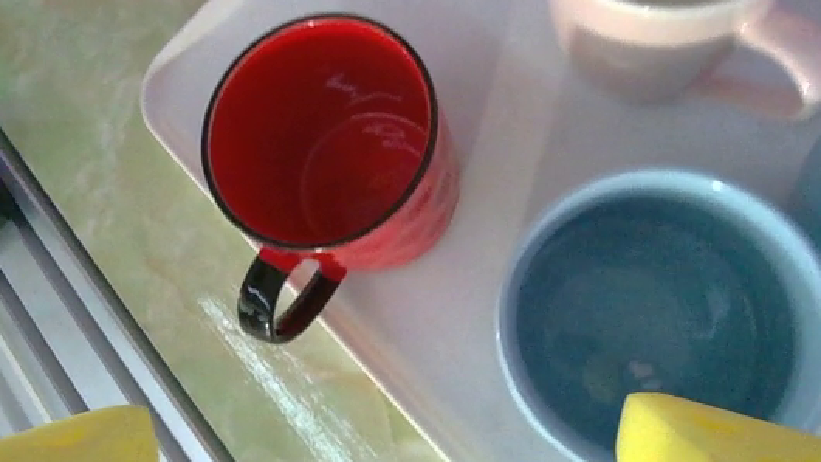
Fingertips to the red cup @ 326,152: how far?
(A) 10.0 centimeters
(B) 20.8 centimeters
(B) 20.8 centimeters
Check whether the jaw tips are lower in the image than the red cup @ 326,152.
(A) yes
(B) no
(A) yes
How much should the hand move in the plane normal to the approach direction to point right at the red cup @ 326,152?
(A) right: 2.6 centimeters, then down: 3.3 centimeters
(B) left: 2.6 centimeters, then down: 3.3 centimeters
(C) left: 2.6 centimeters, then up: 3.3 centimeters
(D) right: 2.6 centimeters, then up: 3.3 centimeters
(B) left: 2.6 centimeters, then down: 3.3 centimeters
